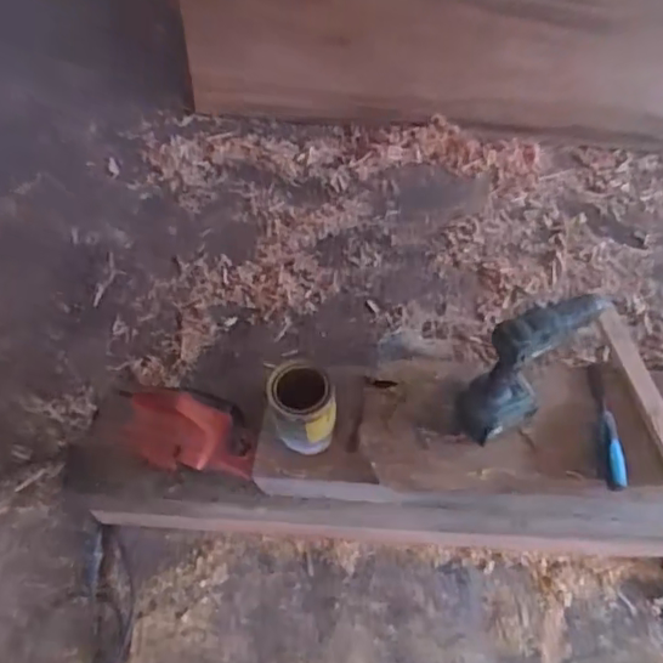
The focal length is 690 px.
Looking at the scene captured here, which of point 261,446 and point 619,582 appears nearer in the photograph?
point 261,446

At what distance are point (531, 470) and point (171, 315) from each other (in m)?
0.939

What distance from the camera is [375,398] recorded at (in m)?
1.148

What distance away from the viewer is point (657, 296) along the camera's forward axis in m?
1.600

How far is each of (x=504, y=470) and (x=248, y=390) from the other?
0.644m

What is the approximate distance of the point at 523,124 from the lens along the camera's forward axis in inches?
71.48

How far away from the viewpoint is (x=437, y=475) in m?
1.081

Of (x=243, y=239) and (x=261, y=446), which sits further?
(x=243, y=239)

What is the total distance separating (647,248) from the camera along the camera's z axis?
5.507ft

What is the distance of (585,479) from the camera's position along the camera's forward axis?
3.415 feet

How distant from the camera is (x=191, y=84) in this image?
2018 millimetres

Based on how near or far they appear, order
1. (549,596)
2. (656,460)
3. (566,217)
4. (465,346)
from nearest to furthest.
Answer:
(656,460) → (549,596) → (465,346) → (566,217)

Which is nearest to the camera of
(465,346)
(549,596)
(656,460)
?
(656,460)

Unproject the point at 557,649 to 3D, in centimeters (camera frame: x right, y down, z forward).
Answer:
(40.8, 57.3, 123.6)

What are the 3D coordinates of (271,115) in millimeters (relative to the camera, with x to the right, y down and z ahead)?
(-171, -614, 1952)

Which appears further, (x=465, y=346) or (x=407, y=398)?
(x=465, y=346)

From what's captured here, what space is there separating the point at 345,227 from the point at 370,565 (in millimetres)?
880

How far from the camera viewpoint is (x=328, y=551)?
1.344 m

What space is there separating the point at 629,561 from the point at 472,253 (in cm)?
77.9

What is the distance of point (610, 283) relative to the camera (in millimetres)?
1635

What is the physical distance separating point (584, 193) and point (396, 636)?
1.196 metres

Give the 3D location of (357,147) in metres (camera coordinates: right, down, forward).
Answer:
(0.075, -0.525, 1.958)

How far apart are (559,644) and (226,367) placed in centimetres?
86.9
